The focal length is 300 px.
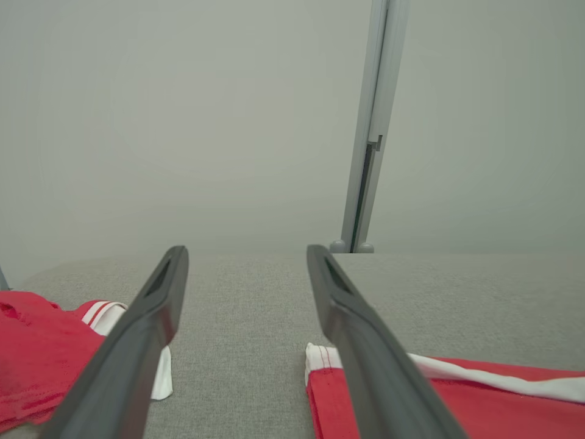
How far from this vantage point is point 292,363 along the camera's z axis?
25.3 cm

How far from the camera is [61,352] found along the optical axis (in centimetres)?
19.4

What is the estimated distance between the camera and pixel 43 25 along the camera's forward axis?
21.38 inches

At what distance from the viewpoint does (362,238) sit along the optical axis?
0.80 meters

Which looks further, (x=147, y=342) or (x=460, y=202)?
(x=460, y=202)

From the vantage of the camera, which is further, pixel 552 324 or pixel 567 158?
pixel 567 158

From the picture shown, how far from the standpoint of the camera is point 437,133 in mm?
698

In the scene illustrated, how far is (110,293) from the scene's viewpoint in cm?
33.7

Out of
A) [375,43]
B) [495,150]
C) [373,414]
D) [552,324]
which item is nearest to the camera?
[373,414]

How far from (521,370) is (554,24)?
2.326 feet

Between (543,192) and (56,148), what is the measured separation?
45.57 inches

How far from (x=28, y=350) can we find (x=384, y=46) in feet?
2.41

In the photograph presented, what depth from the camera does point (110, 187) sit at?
0.69 metres

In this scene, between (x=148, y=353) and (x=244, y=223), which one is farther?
(x=244, y=223)

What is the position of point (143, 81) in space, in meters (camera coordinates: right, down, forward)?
(-0.315, -0.295, 0.608)

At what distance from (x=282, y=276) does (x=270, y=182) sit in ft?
1.22

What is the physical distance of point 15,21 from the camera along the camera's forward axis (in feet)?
1.74

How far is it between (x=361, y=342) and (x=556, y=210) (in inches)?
37.47

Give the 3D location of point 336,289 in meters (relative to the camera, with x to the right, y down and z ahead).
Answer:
(0.013, 0.020, 0.086)

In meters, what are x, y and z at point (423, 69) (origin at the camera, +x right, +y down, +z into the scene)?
(0.264, -0.305, 0.646)

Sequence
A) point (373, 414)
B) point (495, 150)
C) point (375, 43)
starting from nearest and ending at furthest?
point (373, 414) → point (375, 43) → point (495, 150)

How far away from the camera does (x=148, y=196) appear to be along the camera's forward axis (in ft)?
2.31

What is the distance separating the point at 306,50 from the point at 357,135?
0.21 metres
